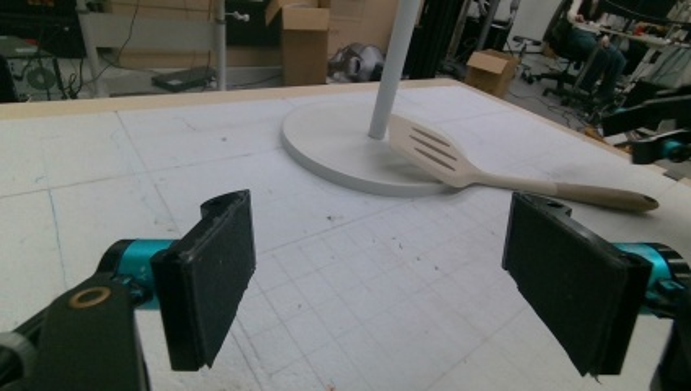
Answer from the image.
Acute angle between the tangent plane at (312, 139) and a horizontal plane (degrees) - 1 deg
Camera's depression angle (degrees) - 33 deg
